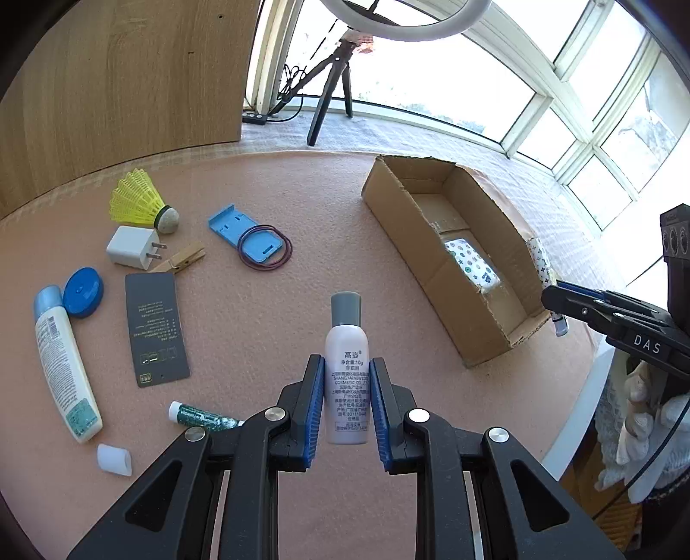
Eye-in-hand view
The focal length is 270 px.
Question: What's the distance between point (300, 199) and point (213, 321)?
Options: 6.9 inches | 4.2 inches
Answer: 6.9 inches

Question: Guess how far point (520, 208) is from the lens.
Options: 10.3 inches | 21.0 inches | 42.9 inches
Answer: 21.0 inches

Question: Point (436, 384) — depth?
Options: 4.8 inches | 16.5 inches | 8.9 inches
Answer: 8.9 inches

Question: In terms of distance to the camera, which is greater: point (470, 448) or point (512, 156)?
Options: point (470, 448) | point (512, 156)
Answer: point (512, 156)

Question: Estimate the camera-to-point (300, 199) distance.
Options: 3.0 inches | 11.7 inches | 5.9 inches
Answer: 11.7 inches

